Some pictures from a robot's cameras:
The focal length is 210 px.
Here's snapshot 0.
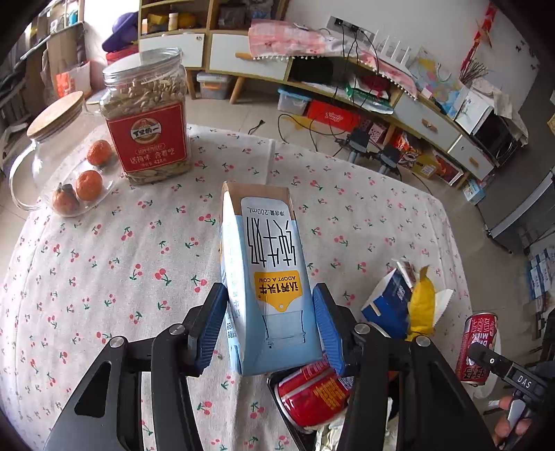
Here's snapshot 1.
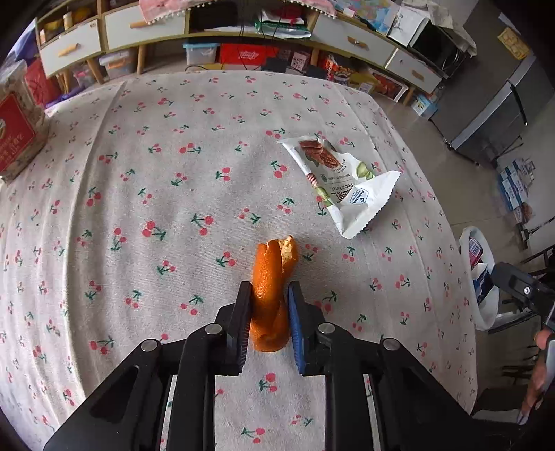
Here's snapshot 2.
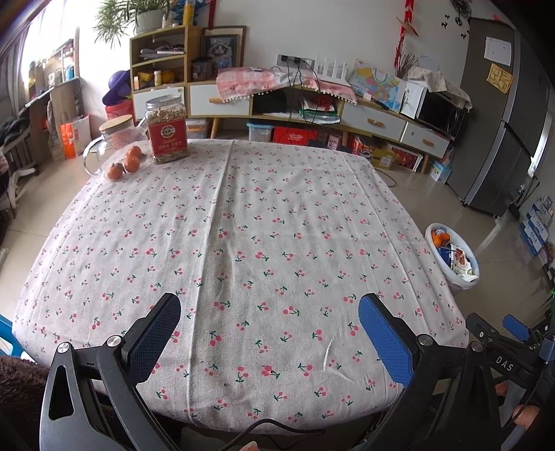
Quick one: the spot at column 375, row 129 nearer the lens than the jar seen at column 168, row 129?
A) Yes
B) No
B
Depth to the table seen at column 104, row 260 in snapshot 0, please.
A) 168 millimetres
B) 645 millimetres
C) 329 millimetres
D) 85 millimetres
A
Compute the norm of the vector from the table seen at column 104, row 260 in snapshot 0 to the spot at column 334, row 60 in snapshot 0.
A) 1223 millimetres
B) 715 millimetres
A
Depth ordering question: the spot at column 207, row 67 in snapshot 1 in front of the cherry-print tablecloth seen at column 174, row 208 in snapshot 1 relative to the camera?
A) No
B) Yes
A
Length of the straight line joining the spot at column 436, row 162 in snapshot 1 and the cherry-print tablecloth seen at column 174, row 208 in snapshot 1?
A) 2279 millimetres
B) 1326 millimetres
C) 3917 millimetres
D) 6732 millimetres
B
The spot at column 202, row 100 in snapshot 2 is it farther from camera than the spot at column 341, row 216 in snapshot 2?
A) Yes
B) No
A
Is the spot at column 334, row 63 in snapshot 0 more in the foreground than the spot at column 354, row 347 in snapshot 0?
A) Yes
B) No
B
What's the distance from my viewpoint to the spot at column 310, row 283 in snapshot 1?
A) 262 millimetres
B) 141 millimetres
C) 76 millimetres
B
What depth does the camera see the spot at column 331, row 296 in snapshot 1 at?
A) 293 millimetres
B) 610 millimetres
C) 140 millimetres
C
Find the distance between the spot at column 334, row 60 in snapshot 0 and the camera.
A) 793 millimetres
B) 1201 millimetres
A
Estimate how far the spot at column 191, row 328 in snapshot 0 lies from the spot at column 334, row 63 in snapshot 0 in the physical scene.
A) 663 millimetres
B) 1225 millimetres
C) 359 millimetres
B
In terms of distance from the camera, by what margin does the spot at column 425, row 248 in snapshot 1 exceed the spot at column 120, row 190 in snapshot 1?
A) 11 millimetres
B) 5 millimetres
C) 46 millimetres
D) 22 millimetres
C
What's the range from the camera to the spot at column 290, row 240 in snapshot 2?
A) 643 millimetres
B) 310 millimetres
B
